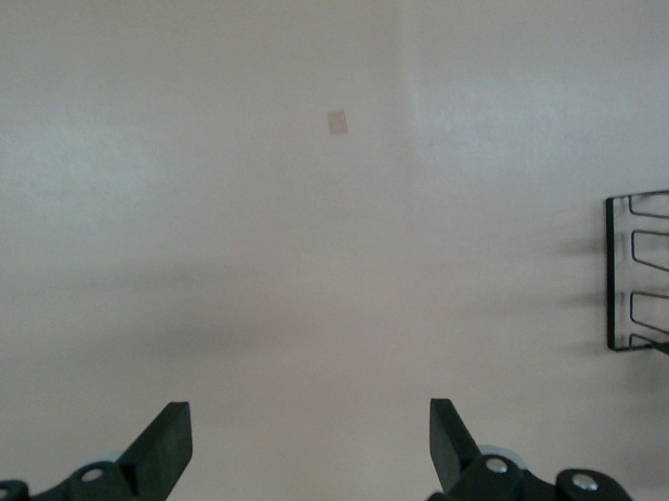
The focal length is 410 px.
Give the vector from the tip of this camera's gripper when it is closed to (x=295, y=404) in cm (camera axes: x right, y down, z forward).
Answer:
(-5.2, 15.8, 43.0)

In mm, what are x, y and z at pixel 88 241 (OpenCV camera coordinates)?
(-341, -18, 550)

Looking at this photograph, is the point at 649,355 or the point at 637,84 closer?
the point at 637,84

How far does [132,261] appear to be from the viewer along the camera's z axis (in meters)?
0.556

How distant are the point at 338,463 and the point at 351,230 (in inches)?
13.97

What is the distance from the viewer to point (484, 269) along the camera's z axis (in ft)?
1.886

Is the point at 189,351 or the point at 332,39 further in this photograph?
the point at 189,351

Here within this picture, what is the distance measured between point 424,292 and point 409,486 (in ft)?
1.003

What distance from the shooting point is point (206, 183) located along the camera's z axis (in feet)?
1.776

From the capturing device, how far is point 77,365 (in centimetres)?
57.7

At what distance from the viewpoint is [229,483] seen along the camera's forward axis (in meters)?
0.610

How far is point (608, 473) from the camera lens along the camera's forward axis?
0.634 metres

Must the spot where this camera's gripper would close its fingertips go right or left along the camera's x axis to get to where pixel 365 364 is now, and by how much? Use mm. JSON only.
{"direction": "right", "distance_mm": 50}

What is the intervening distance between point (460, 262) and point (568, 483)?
0.492 metres

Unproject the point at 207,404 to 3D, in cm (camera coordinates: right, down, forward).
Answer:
(-19.1, 21.9, 59.1)

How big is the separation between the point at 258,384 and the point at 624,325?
55.1 cm

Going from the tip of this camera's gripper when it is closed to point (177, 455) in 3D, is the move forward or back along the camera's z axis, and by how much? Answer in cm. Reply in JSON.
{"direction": "back", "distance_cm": 2.6}

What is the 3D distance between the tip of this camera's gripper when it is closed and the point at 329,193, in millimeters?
410

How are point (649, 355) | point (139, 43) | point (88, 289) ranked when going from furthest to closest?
1. point (649, 355)
2. point (88, 289)
3. point (139, 43)

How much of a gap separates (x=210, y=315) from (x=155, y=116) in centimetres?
27.8

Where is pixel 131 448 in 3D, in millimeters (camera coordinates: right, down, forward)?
(-60, 56, 117)

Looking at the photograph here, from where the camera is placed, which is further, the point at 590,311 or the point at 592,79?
the point at 590,311

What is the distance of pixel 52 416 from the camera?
1.919ft

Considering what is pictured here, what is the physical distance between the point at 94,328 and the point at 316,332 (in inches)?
12.36

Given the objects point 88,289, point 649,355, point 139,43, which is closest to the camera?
point 139,43

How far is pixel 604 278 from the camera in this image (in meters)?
0.588

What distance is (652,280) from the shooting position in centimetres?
59.1
